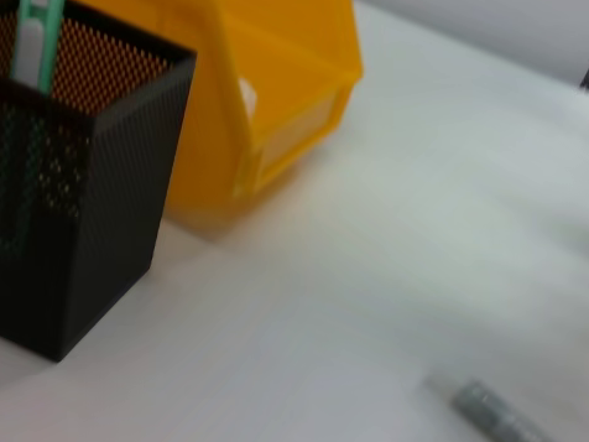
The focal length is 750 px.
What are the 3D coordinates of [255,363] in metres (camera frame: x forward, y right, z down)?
(0.309, -0.016, 0.058)

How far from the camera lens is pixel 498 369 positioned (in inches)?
13.73

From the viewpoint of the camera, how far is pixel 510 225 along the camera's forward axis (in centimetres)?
46.5

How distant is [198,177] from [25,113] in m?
0.132

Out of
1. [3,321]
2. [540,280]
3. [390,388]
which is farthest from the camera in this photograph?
[540,280]

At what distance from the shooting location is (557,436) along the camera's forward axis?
0.324 meters

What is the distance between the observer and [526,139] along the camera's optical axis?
1.929 ft

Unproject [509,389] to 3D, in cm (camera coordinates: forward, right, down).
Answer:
(33.9, 9.6, 7.5)

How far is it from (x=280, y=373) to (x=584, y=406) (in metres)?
0.144

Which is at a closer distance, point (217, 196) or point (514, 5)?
point (217, 196)

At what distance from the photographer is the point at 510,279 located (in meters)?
0.415

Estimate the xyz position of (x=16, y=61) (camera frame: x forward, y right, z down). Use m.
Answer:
(0.283, -0.103, -0.060)

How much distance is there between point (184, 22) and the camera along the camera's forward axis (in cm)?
32.3

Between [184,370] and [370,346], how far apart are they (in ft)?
0.285

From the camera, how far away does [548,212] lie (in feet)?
1.625

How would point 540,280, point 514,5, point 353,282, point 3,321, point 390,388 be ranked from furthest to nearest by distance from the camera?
point 514,5 > point 540,280 > point 353,282 > point 390,388 > point 3,321

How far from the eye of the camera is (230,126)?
33.4 cm

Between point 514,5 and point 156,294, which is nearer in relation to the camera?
point 156,294

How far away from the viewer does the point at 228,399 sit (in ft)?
0.952

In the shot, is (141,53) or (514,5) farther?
(514,5)

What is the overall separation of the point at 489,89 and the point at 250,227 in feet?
1.161

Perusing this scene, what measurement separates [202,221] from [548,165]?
29.8cm

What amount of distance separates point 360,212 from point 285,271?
0.272ft
